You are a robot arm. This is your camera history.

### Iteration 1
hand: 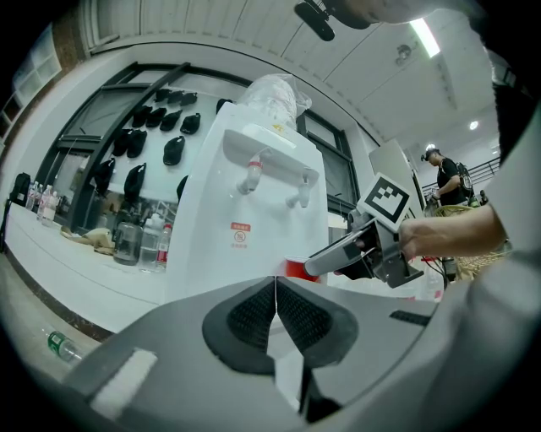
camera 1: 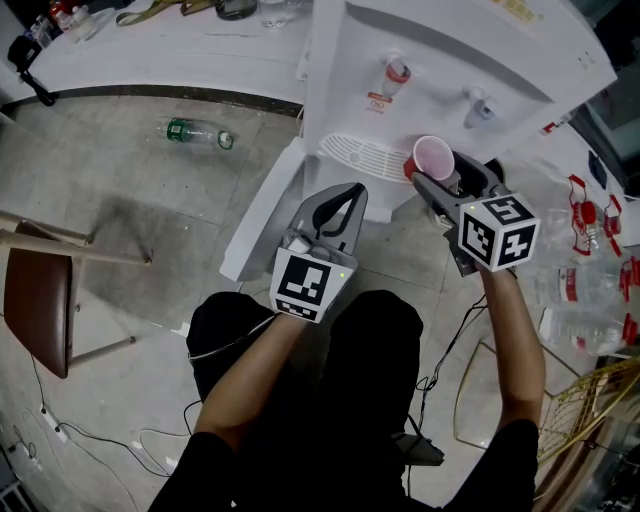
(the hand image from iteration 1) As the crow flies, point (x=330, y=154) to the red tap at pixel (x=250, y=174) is 166.3 centimeters.
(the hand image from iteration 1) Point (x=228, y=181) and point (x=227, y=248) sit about 11.5 centimeters from each other.

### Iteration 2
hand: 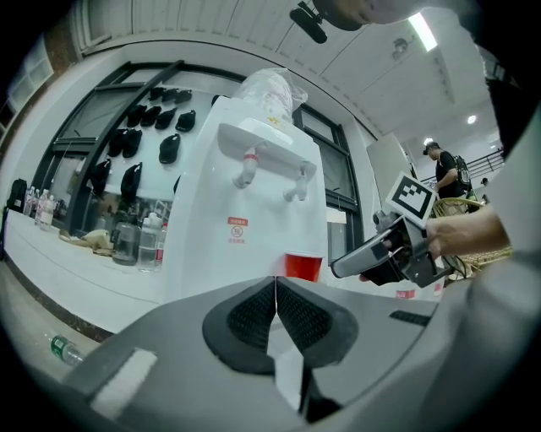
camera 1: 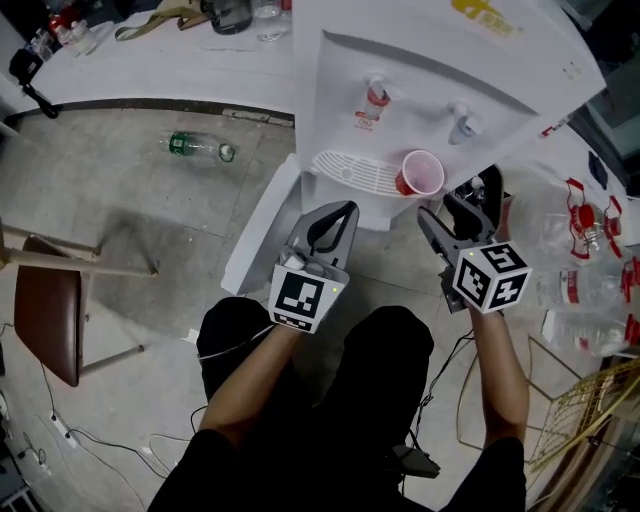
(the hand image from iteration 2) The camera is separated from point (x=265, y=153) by 25.6 centimeters.
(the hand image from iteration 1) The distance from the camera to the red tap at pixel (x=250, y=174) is 19.2 centimeters.
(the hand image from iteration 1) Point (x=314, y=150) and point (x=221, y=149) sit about 24.7 centimeters from each other.
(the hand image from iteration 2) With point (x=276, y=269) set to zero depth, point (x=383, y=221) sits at -5.7 centimeters.
